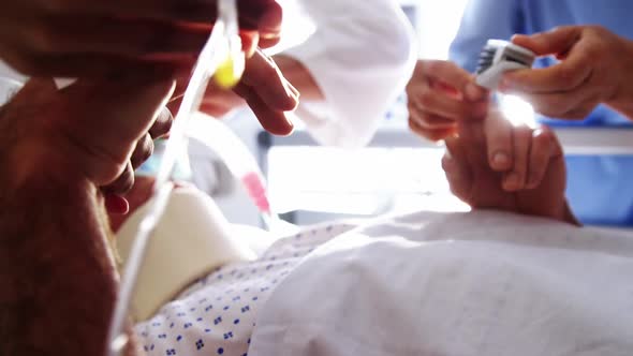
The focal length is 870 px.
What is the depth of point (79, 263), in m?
0.420
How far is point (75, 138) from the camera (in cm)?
42.4
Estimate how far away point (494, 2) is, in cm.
92.8
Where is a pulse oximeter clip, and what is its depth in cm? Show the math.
Position in the image: (501, 61)
Opposite edges: (476, 74), (528, 49)
Apparent size = √((528 - 476)² + (74 - 49)²) = 58 px
True size ≈ 4.2 cm
Depth = focal length × true size / apparent size = 870 × 4.2 / 58 = 63.0 cm
